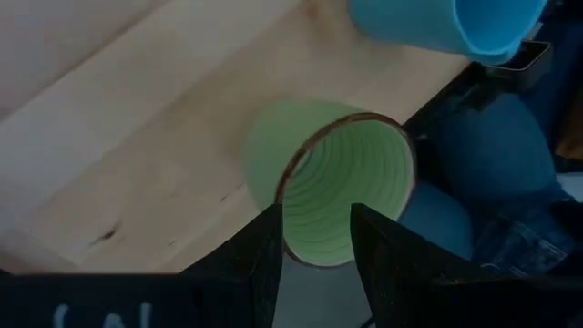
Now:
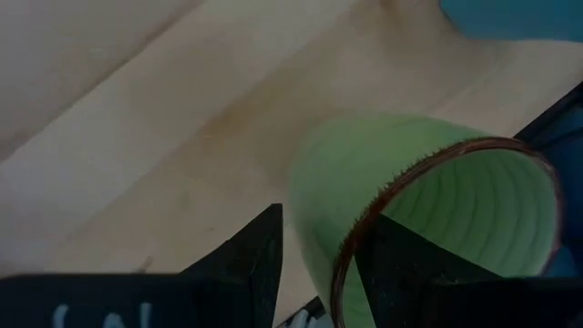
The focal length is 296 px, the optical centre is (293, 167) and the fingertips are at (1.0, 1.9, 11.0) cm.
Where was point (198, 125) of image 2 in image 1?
[158, 107]
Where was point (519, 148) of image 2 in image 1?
[386, 120]
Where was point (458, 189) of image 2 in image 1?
[354, 152]
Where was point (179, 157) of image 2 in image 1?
[144, 133]
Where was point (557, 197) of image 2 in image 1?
[412, 154]
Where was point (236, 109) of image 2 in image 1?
[191, 94]
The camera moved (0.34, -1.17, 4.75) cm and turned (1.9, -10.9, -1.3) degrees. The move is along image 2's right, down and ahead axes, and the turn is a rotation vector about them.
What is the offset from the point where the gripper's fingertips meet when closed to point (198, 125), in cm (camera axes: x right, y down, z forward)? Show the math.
Match in image 1: (158, 107)
Lens distortion: small
With the camera's turn undone = (158, 107) rotated by (-1.9, 10.9, 1.3) degrees = (223, 118)
Disparity in x = 223 − 198 = 25 px
Pixels from centre = 223 − 293 = -70 px
Depth = (focal length × move right − pixels from centre × move ahead) / disparity = (296 × 0.34 − (-70) × 4.75) / 25 = (100.64 − (-332.5)) / 25 = 433.14 / 25 = 17.3 cm
Right of the camera = (x − centre x) × depth / focal length = (198 − 293) × 17.3 / 296 = -5.6 cm
Down from the camera = (y − centre y) × depth / focal length = (125 − 167) × 17.3 / 296 = -2.5 cm
Offset = (right, down, depth) − fingertips = (-5.6, -2.5, 17.3) − (1.0, 1.9, 11.0) = (-6.6, -4.4, 6.3) cm
If I closed now, would that point be between the fingertips? no
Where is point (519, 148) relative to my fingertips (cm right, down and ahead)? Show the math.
Match in image 1: (386, 120)
Lens distortion: small
With the camera's turn undone = (386, 120) rotated by (-1.9, 10.9, 1.3) degrees = (453, 129)
Disparity in x = 453 − 519 = -66 px
Pixels from centre = 453 − 293 = 160 px
Depth = (focal length × move right − pixels from centre × move ahead) / disparity = (296 × 0.34 − 160 × 4.75) / (-66) = (100.64 − 760) / (-66) = -659.36 / (-66) = 10.0 cm
Right of the camera = (x − centre x) × depth / focal length = (519 − 293) × 10.0 / 296 = 7.6 cm
Down from the camera = (y − centre y) × depth / focal length = (148 − 167) × 10.0 / 296 = -0.6 cm
Offset = (right, down, depth) − fingertips = (7.6, -0.6, 10.0) − (1.0, 1.9, 11.0) = (6.6, -2.5, -1.0) cm
If I closed now, would that point be between the fingertips? no
